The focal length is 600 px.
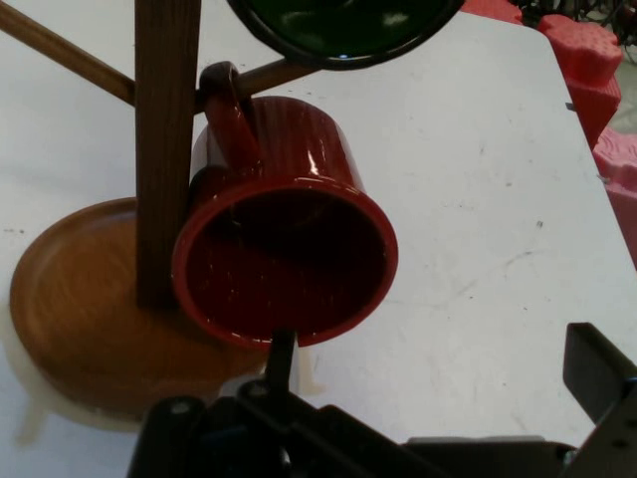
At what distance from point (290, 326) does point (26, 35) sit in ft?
0.550

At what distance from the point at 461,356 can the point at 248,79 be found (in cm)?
21.2

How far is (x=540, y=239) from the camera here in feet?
1.502

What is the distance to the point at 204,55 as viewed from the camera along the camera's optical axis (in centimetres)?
57.3

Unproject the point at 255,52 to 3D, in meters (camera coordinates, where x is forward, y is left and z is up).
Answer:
(0.593, 0.062, 0.183)

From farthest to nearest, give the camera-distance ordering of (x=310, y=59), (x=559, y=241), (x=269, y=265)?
1. (x=559, y=241)
2. (x=269, y=265)
3. (x=310, y=59)

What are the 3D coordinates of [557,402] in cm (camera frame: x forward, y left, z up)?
(34.8, -13.7, -9.4)

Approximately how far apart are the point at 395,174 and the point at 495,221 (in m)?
0.086

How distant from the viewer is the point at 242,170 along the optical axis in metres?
0.244

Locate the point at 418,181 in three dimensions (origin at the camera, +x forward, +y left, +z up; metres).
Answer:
(0.485, -0.080, 0.046)

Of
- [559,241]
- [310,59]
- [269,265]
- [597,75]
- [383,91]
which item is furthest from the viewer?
[597,75]

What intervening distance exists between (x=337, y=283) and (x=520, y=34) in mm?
567

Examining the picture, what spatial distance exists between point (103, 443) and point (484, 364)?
0.700 feet

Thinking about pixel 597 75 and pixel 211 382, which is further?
pixel 597 75

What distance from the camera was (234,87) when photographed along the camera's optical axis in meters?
0.245

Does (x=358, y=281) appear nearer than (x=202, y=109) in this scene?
No

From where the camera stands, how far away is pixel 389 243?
25.9cm

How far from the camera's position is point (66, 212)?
38.7 centimetres

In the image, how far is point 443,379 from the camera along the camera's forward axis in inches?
13.58

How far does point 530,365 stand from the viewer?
0.364 meters

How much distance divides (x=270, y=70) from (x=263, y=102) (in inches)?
2.05

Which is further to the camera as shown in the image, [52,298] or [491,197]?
[491,197]

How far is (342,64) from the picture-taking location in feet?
0.656
